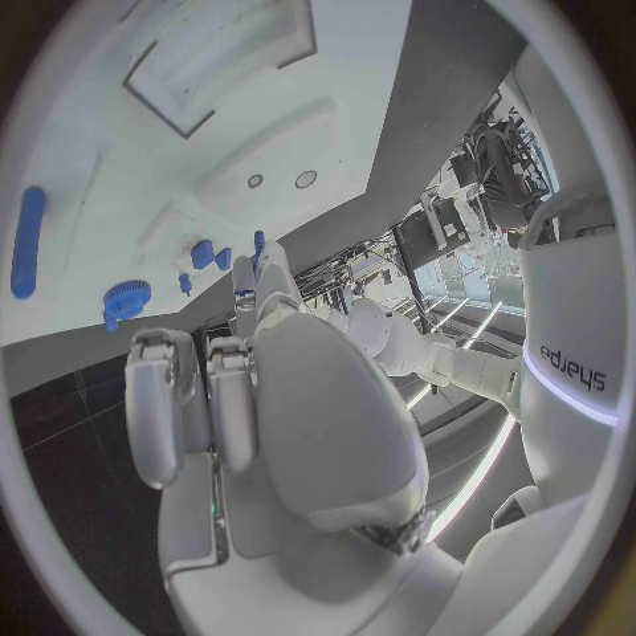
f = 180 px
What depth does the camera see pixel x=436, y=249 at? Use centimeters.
109.8 centimeters.
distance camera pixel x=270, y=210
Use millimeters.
178 millimeters.
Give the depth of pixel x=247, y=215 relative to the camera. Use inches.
6.4 inches.
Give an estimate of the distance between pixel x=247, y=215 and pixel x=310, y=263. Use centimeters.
38.2 centimeters.
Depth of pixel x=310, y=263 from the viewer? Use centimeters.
53.5 centimeters.
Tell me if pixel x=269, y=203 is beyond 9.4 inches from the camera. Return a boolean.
False
